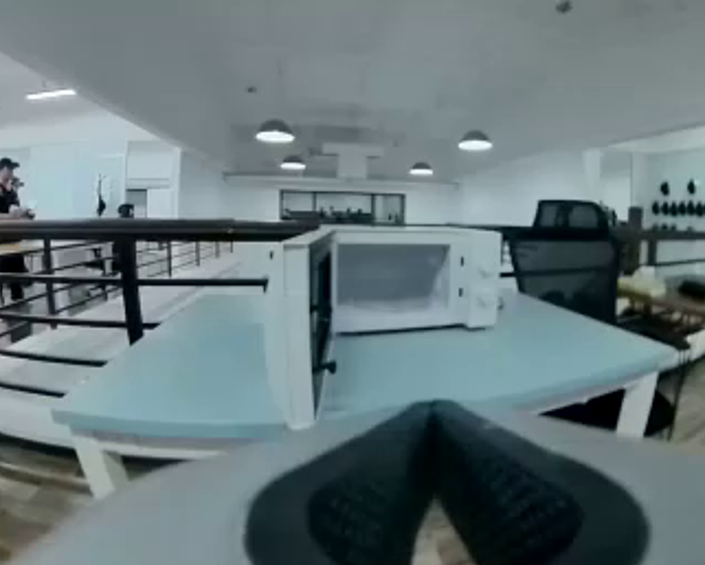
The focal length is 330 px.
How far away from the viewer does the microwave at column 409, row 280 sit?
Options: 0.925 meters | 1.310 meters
0.925 meters
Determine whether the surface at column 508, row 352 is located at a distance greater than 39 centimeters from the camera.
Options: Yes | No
Yes
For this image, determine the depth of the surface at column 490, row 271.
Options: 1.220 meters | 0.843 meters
0.843 meters
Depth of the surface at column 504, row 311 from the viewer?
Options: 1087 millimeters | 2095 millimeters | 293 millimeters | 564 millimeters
1087 millimeters
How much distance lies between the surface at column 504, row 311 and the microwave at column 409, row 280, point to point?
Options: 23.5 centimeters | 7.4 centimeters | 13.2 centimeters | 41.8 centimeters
41.8 centimeters
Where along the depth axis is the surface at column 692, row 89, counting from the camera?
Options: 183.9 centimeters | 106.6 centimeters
183.9 centimeters
